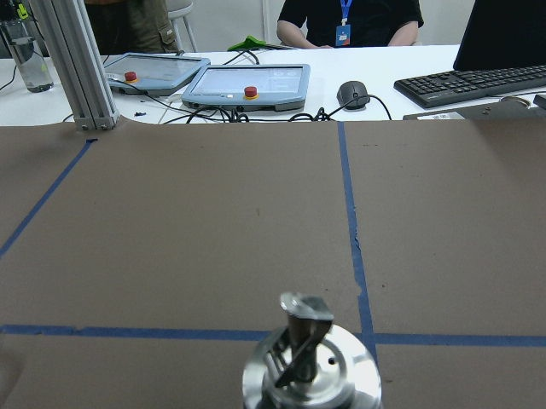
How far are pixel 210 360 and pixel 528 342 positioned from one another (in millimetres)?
268

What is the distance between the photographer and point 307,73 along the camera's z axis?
1.003m

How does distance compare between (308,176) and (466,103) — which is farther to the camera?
(466,103)

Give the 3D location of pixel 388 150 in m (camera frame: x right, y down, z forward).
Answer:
(0.168, -0.077, 0.577)

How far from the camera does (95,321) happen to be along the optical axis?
0.366 meters

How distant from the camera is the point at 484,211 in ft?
1.517

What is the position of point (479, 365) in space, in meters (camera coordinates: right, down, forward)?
(0.165, 0.131, 0.318)

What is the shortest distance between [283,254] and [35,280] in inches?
10.23

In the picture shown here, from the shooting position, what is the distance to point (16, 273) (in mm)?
419

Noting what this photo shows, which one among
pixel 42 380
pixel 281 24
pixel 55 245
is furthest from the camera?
pixel 281 24

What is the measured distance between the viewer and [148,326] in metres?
0.359

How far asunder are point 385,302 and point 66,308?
0.997 ft

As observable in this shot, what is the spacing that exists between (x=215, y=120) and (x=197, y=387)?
26.60 inches

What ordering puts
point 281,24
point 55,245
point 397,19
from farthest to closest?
point 281,24
point 397,19
point 55,245

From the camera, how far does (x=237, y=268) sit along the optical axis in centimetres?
40.9

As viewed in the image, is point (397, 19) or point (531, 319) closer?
point (531, 319)

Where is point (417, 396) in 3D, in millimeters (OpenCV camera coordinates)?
(109, 148, 300)

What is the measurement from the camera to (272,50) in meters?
1.251

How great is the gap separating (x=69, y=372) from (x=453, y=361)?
0.317 m

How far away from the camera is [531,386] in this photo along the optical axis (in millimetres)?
302

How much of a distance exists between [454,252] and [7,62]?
148.6cm

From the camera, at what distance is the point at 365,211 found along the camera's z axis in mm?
472
